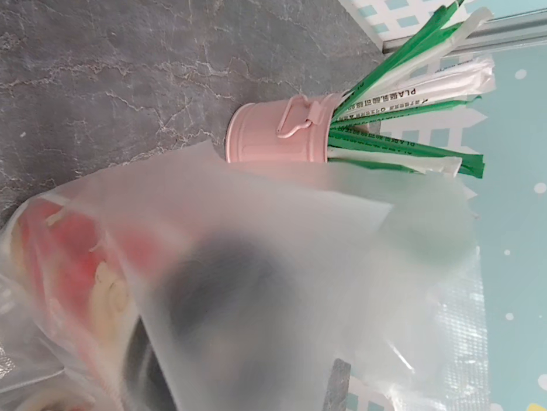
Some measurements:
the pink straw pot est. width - 56 mm
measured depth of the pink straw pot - 358 mm
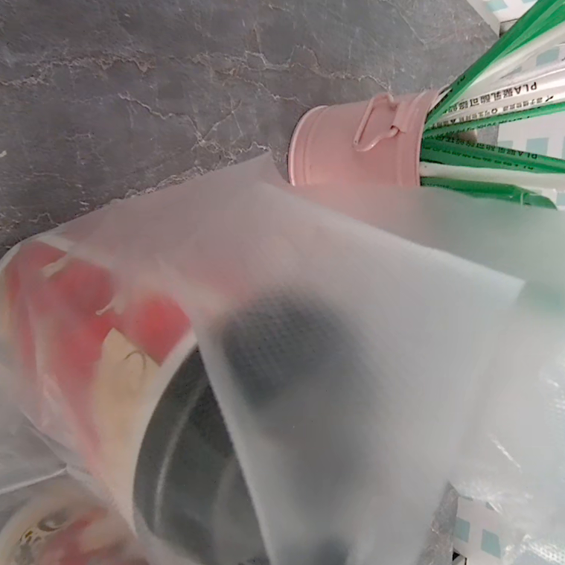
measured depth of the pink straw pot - 346 mm
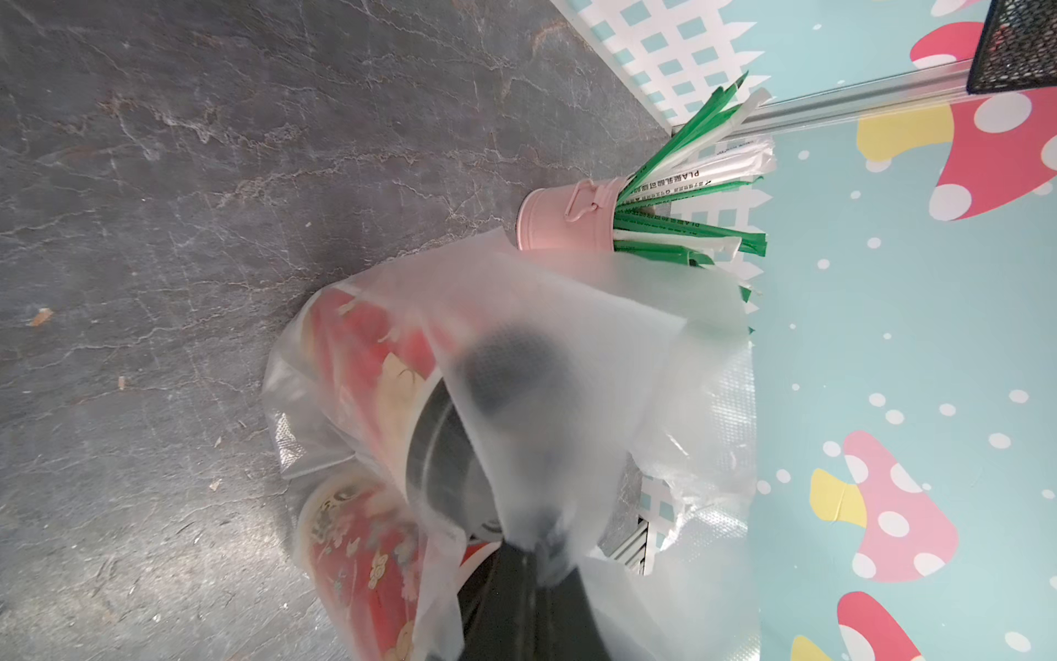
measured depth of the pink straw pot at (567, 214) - 345 mm
